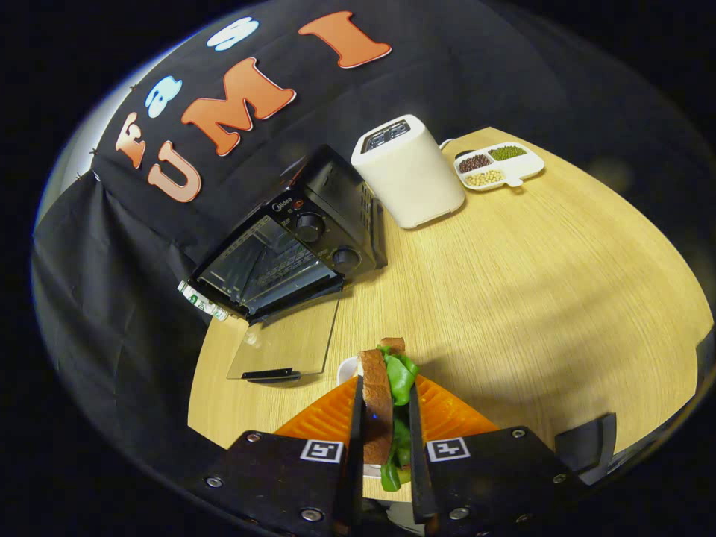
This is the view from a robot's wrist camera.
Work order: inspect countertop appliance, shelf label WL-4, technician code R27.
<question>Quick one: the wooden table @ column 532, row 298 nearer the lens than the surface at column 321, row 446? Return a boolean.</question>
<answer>False</answer>
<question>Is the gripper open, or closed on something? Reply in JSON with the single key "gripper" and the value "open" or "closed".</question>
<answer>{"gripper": "closed"}</answer>
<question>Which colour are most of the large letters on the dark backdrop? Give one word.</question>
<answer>Orange</answer>
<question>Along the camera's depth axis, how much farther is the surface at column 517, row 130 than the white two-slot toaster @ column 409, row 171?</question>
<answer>19.3 centimetres.</answer>
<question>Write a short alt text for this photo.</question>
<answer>Robot gripper above a wooden kitchen table</answer>
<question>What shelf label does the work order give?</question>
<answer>WL-4</answer>
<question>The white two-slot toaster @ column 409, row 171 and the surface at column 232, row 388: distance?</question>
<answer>58.4 centimetres.</answer>
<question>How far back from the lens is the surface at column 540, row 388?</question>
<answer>14.2 centimetres.</answer>
